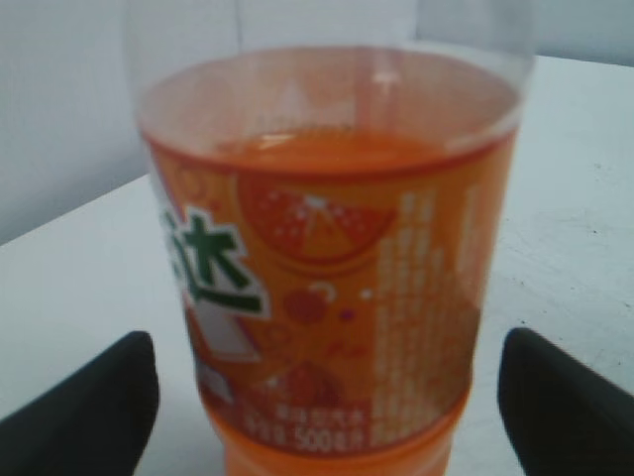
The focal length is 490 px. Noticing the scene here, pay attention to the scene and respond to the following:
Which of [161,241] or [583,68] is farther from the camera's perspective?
[583,68]

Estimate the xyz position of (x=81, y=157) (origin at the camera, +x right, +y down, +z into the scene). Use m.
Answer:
(-0.168, -0.046, 0.351)

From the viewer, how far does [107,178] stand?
0.374 metres

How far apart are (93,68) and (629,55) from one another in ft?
2.222

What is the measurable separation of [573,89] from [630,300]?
342 millimetres

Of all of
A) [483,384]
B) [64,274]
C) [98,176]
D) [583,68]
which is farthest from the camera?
[583,68]

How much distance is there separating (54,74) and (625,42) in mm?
699

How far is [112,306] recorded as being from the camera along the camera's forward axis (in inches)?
9.86

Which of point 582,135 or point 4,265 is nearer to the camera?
point 4,265

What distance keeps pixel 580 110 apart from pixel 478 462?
39.4 cm

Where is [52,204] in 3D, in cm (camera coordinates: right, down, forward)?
(-18.3, -1.2, 34.0)

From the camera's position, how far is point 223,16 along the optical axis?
42.3 centimetres

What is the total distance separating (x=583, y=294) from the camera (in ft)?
0.822

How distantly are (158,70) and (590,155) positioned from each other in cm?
34.3

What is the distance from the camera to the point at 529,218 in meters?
0.310

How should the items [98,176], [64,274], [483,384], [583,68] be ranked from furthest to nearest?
[583,68]
[98,176]
[64,274]
[483,384]

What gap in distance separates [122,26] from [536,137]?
0.337m

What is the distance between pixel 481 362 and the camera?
216 millimetres

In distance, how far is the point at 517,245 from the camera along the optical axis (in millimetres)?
286

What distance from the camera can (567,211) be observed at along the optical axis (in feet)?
1.037

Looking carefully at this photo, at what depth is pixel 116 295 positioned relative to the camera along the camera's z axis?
258 millimetres

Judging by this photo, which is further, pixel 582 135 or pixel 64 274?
pixel 582 135

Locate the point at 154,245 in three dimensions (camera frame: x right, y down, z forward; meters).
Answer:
(-0.098, 0.014, 0.294)
